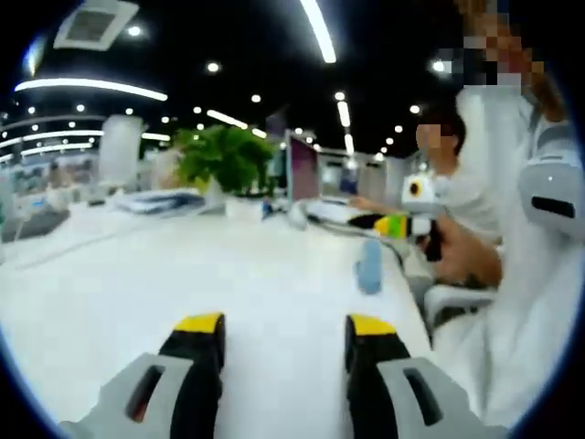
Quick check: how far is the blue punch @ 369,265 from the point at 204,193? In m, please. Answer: approx 0.493 meters
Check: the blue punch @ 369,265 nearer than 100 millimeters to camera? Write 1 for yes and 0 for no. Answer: 0
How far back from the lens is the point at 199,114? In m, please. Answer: That's 4.430 meters.
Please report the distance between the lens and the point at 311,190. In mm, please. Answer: Somewhere near 780 millimeters.
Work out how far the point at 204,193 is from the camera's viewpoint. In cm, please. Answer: It's about 52.4 centimeters away.
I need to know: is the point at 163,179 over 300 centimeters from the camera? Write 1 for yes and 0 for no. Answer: 0
